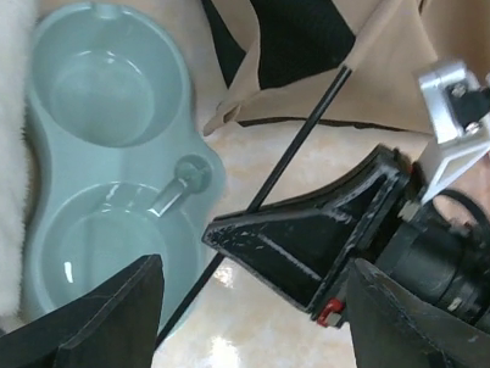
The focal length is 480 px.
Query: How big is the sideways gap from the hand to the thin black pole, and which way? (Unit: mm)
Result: 53 right
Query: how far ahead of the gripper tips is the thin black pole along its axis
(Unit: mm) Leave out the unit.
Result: 158
